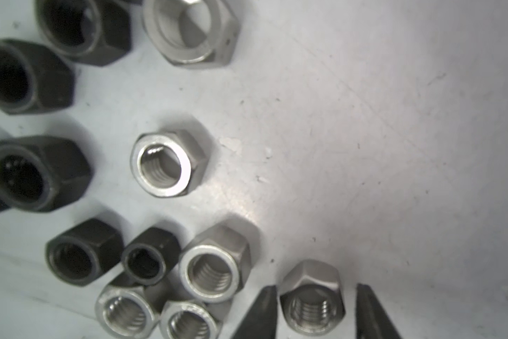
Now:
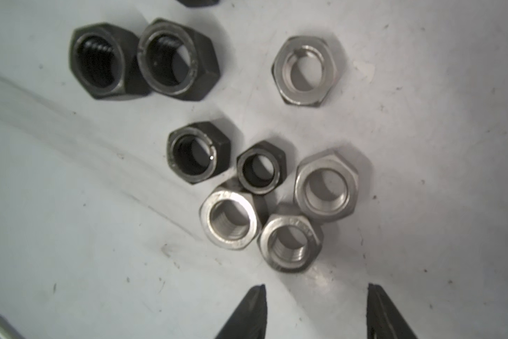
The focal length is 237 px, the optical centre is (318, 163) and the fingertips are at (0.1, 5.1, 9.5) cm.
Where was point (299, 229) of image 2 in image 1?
[195, 313]
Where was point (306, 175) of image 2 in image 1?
[187, 263]
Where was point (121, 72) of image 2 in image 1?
out of view
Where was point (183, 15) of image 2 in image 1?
[39, 122]
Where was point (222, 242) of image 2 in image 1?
[124, 336]
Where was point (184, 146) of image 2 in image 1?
[68, 251]
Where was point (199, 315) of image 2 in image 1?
out of view
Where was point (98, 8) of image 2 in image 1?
out of view
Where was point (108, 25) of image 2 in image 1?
out of view
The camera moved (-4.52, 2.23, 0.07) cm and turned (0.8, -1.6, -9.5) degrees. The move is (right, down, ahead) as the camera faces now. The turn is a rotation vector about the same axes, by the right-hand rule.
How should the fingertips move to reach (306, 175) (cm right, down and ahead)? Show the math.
Match in image 1: (187, 263)
Lens distortion: small
With the camera's turn undone = (187, 263) rotated by (-0.8, 1.6, 9.5) degrees = (180, 243)
Shift in x = 180 - 306 = -126 px
Pixels from centre = 180 - 318 = -138 px
Depth = (focal length × move right - pixels from centre × move ahead) / shift = (237 × (-4.52) - (-138) × 0.07) / (-126) = (-1071.24 - (-9.66)) / (-126) = -1061.58 / (-126) = 8.4 cm
Right of the camera = (x - centre x) × depth / focal length = (306 - 318) × 8.4 / 237 = -0.4 cm
Down from the camera = (y - centre y) × depth / focal length = (175 - 163) × 8.4 / 237 = 0.4 cm
From the fingertips = (right, down, depth) - fingertips = (-0.4, 0.4, 8.4) - (0.1, 5.1, 9.5) = (-0.5, -4.7, -1.1) cm
Between the fingers? no
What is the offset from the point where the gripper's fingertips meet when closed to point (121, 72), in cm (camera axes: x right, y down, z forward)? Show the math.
Match in image 1: out of view, so can't triangulate
Depth by eye ≈ 8.3 cm
Right of the camera ≈ -6.9 cm
Down from the camera ≈ -3.0 cm
From the fingertips = (right, down, depth) - fingertips = (-6.9, -3.0, 8.3) - (0.1, 5.1, 9.5) = (-7.0, -8.1, -1.2) cm
Between the fingers? no
